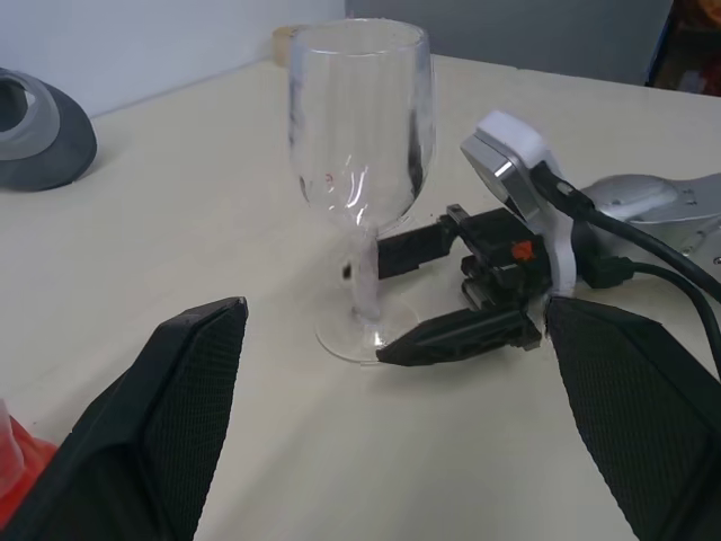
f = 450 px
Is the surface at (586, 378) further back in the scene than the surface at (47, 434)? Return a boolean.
False
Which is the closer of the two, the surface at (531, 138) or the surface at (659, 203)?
The surface at (531, 138)
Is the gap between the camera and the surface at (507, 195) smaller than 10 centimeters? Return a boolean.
False
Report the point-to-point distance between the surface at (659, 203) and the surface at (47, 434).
~36.9 centimeters
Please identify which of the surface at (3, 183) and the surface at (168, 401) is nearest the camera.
The surface at (168, 401)
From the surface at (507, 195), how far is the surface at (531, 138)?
~2.9 centimeters
